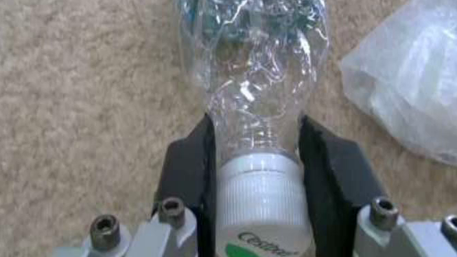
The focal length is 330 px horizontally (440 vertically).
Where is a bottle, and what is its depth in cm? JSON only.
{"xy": [249, 5], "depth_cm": 12.6}
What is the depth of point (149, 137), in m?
0.152
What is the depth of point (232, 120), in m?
0.122
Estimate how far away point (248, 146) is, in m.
0.118
